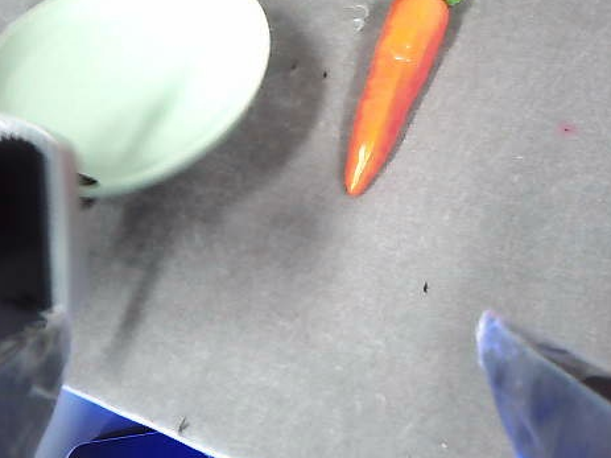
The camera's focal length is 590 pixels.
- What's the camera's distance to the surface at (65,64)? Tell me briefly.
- Estimated at 39.0 cm.
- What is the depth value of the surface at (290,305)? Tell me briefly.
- Depth: 36.0 cm.
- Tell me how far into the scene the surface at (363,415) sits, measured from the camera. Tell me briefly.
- 33.3 cm.
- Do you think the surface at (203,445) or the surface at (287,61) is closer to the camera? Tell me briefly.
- The nearer one is the surface at (203,445).
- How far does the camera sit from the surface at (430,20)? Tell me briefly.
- It's about 37.6 cm away.
